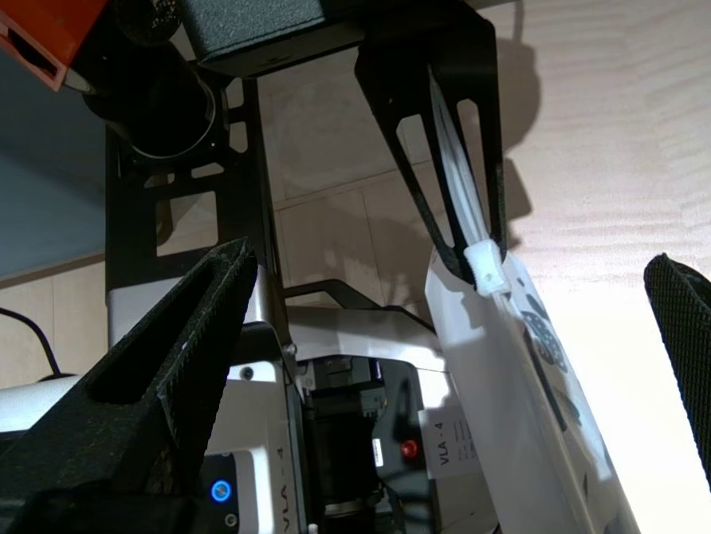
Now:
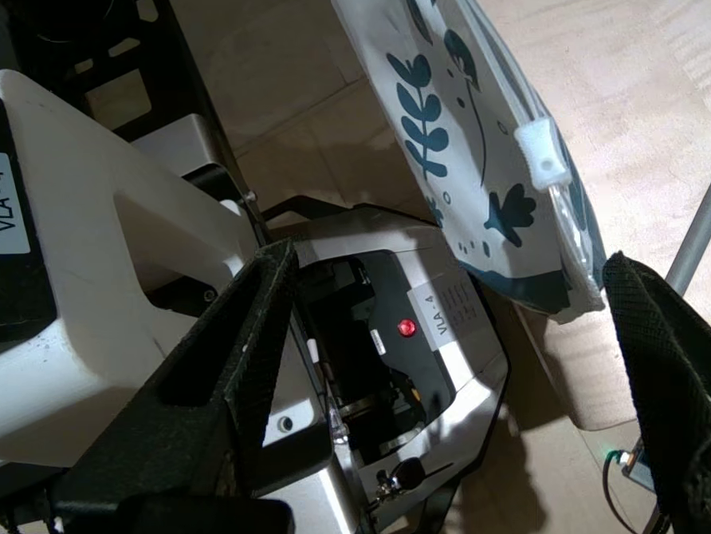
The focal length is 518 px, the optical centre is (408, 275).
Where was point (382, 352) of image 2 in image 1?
[379, 464]
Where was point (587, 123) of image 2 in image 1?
[642, 467]
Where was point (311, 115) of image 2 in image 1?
[368, 184]
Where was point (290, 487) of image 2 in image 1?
out of view
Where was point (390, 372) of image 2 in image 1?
[381, 485]
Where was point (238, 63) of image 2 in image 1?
[312, 115]
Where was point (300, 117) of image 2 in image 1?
[358, 184]
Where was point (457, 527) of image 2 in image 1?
out of view
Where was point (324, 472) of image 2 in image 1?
out of view
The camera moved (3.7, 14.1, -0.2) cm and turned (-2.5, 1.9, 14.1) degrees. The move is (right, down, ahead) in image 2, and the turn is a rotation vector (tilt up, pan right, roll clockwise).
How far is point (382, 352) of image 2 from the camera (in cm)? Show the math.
In image 1: (379, 464)
Lens distortion: small
Corrected for the turn = (379, 464) rotated by (2.5, -1.9, -14.1) degrees = (406, 443)
Shift in y = 443 - 352 = 91 px
Pixels from centre = 443 - 275 = 168 px
Depth = (focal length * move down - pixels from centre * move ahead) / shift = (518 * 14.1 - 168 * (-0.2)) / 91 = (7303.8 - (-33.6)) / 91 = 7337.4 / 91 = 80.6 cm
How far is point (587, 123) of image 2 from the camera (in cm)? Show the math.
In image 1: (642, 467)
Lens distortion: small
Corrected for the turn = (642, 467) rotated by (2.5, -1.9, -14.1) degrees = (655, 381)
Shift in y = 381 - 123 = 258 px
Pixels from centre = 381 - 275 = 106 px
Depth = (focal length * move down - pixels from centre * move ahead) / shift = (518 * 14.1 - 106 * (-0.2)) / 258 = (7303.8 - (-21.2)) / 258 = 7325 / 258 = 28.4 cm
